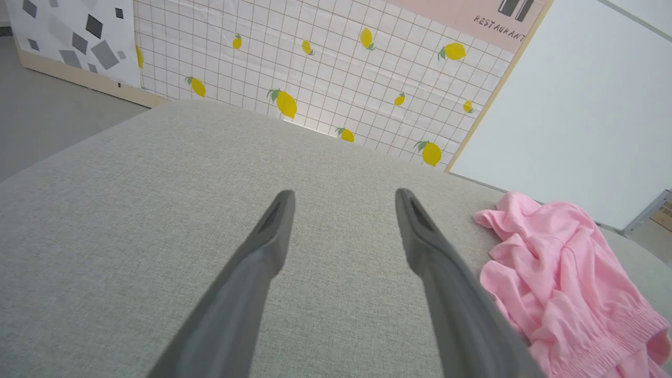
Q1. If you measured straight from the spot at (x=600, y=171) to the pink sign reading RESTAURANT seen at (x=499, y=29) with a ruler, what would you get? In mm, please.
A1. 915 mm

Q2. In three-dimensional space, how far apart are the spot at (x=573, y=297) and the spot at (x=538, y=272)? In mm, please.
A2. 32 mm

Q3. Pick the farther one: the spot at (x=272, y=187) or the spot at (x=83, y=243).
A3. the spot at (x=272, y=187)

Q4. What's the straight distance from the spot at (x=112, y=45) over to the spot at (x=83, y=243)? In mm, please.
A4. 1072 mm

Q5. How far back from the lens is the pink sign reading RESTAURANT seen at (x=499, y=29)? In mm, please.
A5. 757 mm

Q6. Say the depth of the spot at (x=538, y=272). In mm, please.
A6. 239 mm

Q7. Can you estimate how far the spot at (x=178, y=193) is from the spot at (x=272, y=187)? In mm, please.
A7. 93 mm

